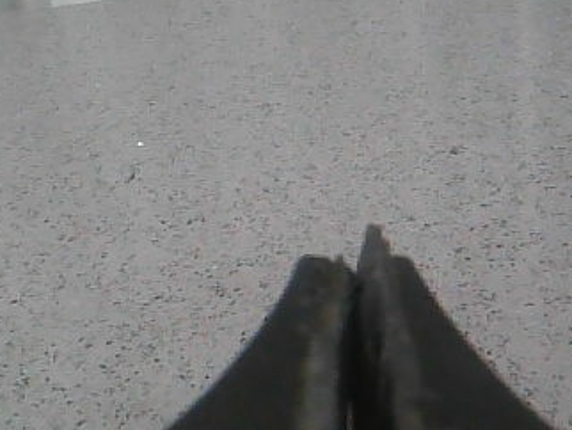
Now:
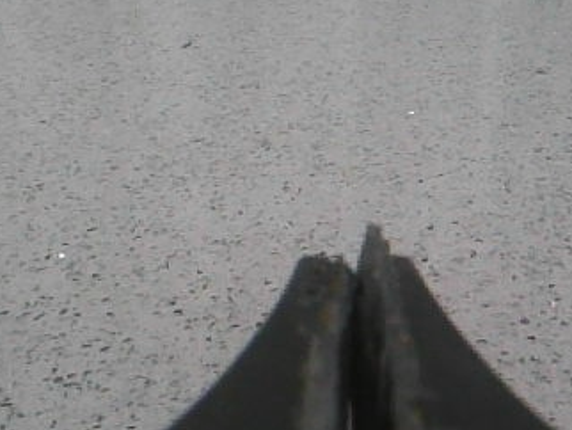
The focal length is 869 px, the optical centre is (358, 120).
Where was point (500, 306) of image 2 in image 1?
out of view
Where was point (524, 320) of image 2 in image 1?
out of view
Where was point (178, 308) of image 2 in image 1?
out of view
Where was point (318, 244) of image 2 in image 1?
hidden
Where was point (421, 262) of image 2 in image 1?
hidden
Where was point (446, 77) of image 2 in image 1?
[371, 171]
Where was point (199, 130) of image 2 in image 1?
[158, 281]
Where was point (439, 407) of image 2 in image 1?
on the gripper
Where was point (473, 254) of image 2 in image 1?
hidden
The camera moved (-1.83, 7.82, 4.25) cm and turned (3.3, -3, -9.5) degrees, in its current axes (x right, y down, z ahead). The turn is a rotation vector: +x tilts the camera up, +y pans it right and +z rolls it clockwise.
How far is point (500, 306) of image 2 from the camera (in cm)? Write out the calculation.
Match in image 1: out of view, so can't triangulate
Depth by eye ≈ 25.7 cm
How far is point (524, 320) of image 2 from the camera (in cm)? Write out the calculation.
Match in image 1: out of view, so can't triangulate
Depth by eye ≈ 25.1 cm
